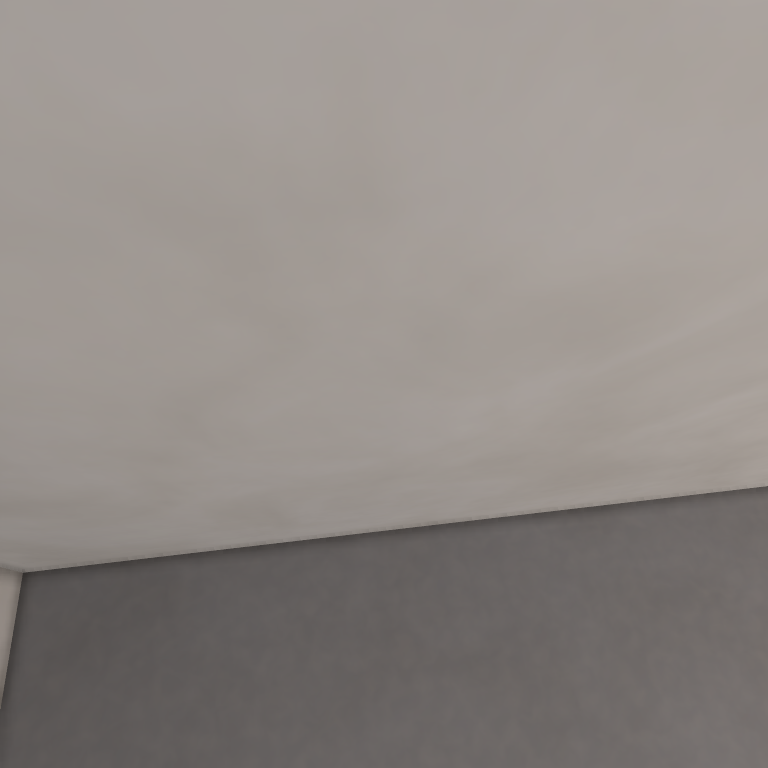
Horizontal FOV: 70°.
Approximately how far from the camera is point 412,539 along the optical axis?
1541 mm

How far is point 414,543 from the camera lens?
1536mm

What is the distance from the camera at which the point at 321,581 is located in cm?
148.0

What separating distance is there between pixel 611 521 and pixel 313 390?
1.23 metres

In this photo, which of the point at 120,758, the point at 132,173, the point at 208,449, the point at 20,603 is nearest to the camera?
the point at 132,173

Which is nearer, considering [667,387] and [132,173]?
[132,173]

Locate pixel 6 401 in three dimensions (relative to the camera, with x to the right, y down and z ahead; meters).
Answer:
(-0.436, 0.020, 0.627)

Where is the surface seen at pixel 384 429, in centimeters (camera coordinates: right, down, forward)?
(0.1, 7.1, 85.0)

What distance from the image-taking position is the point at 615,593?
4.913 ft

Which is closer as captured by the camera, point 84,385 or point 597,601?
point 84,385

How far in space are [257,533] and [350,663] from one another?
0.41 meters

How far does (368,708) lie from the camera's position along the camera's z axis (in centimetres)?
135.1

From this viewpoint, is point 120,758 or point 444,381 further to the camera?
point 120,758

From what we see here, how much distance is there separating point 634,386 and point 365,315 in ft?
1.57

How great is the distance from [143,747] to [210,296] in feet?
4.28

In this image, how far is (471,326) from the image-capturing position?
604mm

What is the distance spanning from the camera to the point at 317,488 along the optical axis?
1.09 meters

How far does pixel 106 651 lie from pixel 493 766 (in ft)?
3.29

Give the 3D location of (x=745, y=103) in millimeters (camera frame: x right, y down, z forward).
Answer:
(253, -197, 380)

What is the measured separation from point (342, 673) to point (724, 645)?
1.02m

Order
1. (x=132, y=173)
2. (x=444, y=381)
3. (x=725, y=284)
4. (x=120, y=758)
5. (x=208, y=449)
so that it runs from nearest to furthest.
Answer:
(x=132, y=173) → (x=725, y=284) → (x=444, y=381) → (x=208, y=449) → (x=120, y=758)

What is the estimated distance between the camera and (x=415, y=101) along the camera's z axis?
34.8 cm

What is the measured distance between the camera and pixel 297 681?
137.1 centimetres
